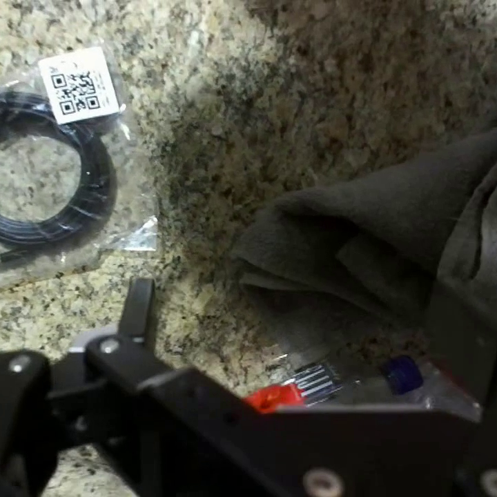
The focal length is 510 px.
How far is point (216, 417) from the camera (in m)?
0.085
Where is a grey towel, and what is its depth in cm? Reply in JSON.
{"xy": [457, 216], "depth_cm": 37.7}
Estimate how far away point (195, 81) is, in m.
0.420
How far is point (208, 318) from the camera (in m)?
0.467
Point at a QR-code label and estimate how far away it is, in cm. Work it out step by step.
Pixel: (76, 78)
Edge pixels: (69, 53), (88, 118)
Apparent size = √((88 - 69)² + (118 - 53)²) = 68 px
Real size ≈ 5.1 cm
Depth = focal length × real size / apparent size = 510 × 5.1 / 68 = 38.2 cm
